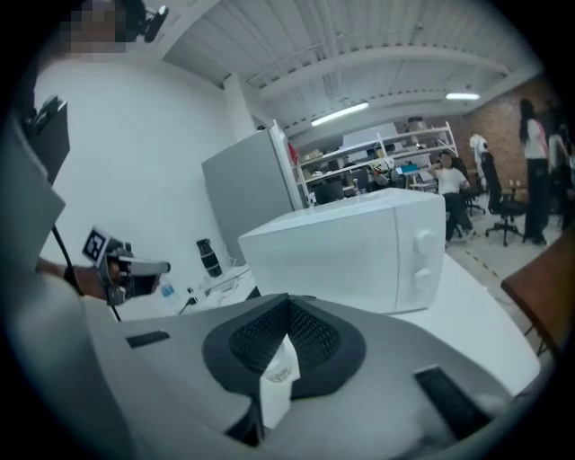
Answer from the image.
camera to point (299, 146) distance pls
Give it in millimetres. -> Looks like 3000 mm.
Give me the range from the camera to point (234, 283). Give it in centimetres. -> I'd say 61 cm.
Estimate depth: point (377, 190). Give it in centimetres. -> It's 144 cm away.
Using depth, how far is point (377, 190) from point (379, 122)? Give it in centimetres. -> My estimate is 248 cm.
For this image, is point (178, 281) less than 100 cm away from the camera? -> yes
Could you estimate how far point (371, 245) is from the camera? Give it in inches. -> Looks like 9 in.
